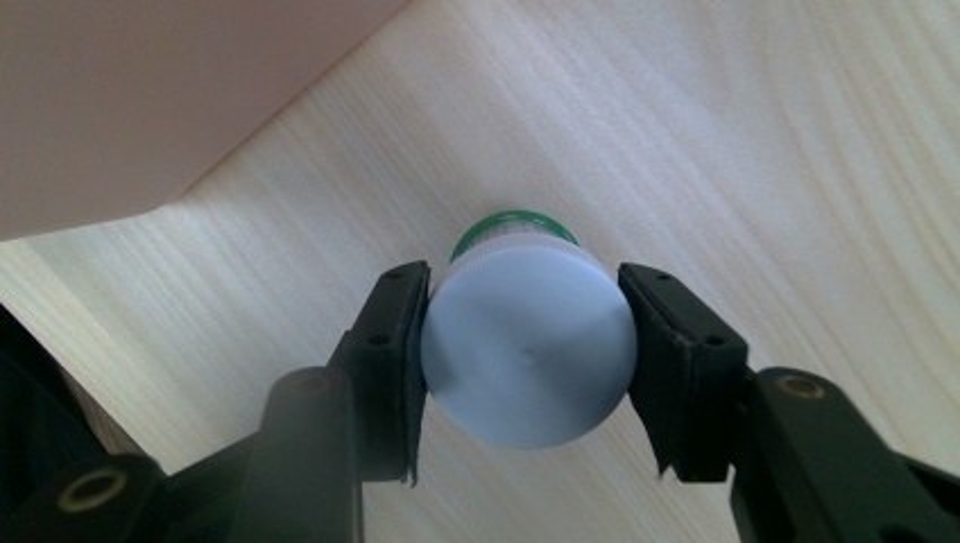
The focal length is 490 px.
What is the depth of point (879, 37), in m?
0.14
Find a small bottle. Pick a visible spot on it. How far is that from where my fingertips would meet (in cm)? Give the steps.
Where the fingertips would meet: at (517, 309), depth ~ 11.2 cm
Small bottle: at (528, 324), depth ~ 8.6 cm
Forward = object depth - fingertip depth = 8.6 - 11.2 = -2.6 cm
Right of the fingertips ~ 0.0 cm
Down from the fingertips ~ 0.1 cm
Straight-line distance = sqrt(forward**2 + right**2 + down**2) = sqrt((-2.6)**2 + 0.0**2 + 0.1**2) = 2.6 cm
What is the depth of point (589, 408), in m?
0.09
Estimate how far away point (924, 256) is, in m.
0.16
